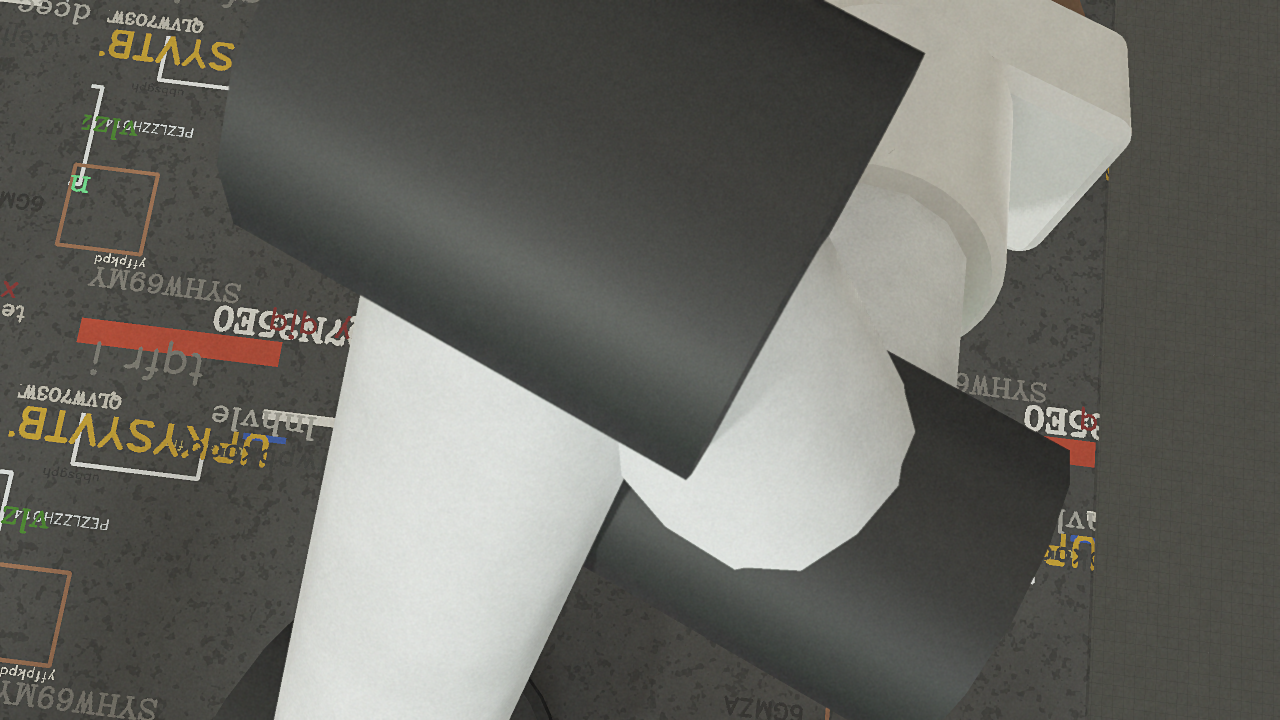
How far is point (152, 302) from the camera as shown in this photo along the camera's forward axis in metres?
0.559

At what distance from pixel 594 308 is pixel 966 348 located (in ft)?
1.399

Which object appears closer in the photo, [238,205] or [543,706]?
[238,205]

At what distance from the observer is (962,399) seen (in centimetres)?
25.4

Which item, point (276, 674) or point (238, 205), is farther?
point (276, 674)

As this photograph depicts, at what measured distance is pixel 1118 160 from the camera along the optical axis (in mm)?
1593

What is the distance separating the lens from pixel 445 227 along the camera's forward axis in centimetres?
16.5

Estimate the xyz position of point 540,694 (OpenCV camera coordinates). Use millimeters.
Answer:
(-39, 130, 514)

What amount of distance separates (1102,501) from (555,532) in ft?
4.552

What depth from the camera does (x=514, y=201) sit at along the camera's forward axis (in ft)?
0.524

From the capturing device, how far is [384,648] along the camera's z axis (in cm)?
24.6

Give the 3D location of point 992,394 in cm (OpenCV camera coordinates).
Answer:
(14.9, 1.5, 55.9)

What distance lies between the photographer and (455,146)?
160 millimetres

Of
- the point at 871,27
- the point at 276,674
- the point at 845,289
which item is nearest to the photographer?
the point at 871,27

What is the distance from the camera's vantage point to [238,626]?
52.9 cm

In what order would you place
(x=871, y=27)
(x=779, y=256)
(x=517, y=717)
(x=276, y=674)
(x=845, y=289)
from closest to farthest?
(x=779, y=256) < (x=871, y=27) < (x=845, y=289) < (x=276, y=674) < (x=517, y=717)

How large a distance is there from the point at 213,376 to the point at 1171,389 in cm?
125.6

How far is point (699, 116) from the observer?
6.18 inches

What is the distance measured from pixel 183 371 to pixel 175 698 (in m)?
0.132

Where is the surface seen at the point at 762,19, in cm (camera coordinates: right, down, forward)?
(1.5, -4.2, 16.5)

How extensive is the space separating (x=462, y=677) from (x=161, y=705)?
319mm

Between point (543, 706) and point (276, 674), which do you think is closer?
point (276, 674)

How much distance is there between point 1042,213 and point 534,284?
0.240 meters
